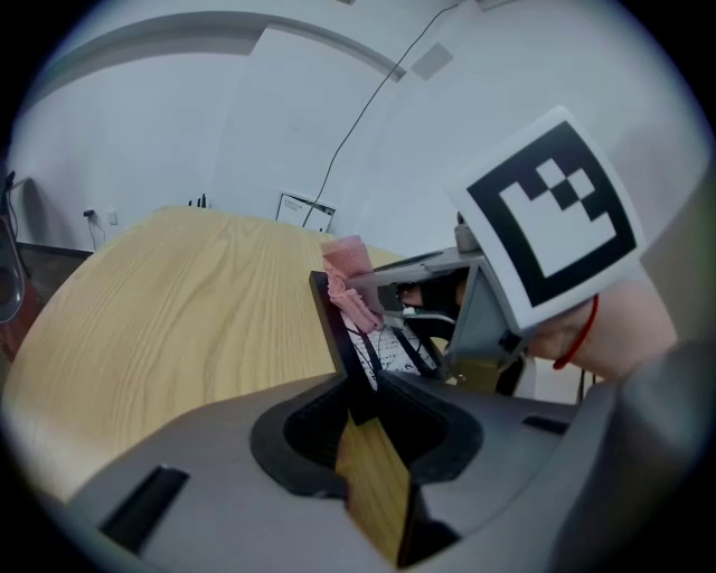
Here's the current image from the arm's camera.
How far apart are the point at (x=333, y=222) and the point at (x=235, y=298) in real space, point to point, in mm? approximately 847 mm
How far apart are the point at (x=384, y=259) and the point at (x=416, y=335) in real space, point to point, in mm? approximately 219 mm
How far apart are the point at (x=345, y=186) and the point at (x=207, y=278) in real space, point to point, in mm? approximately 841 mm
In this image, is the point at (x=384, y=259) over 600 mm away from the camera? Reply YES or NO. NO
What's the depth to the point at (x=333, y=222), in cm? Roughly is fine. approximately 89 cm
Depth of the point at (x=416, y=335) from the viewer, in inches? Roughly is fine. approximately 7 in
